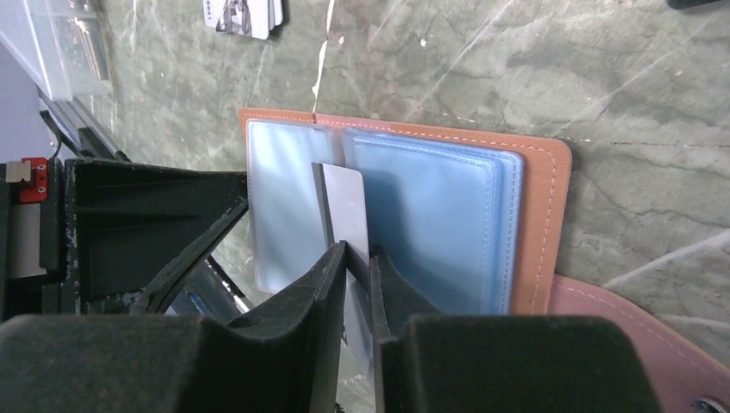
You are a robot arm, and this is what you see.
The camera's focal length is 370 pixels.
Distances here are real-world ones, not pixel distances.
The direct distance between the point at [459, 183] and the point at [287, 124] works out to 0.088 metres.
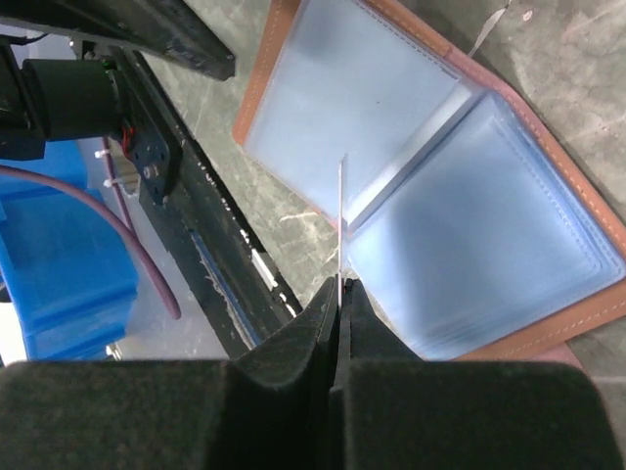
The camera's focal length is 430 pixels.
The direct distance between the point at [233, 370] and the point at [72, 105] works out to 0.372 metres.
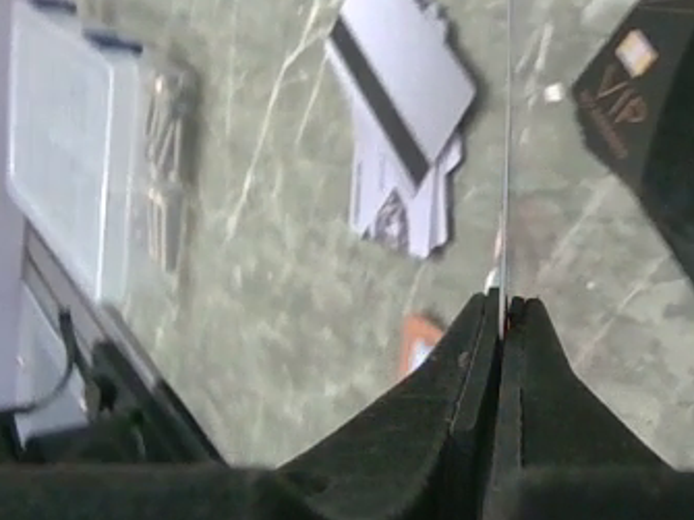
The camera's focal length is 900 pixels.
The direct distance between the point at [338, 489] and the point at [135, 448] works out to 0.508 metres.
